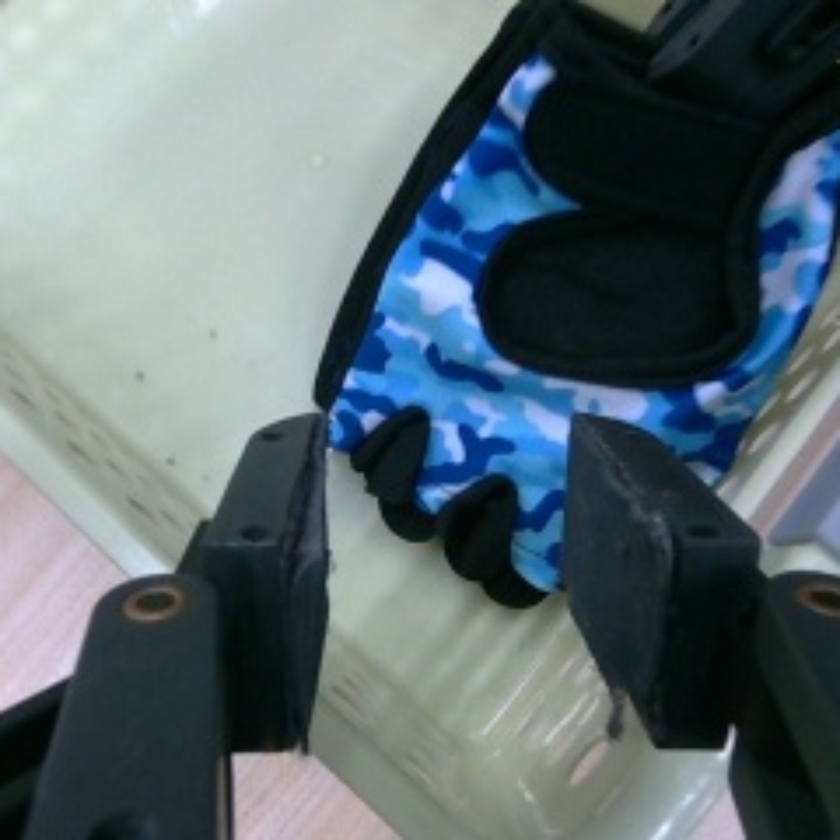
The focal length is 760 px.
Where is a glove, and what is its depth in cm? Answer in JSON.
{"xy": [593, 271], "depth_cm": 16.0}
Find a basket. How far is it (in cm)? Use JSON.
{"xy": [82, 183], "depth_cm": 22.5}
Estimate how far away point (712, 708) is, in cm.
7.5
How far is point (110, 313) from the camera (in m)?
0.21
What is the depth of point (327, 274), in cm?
21.2
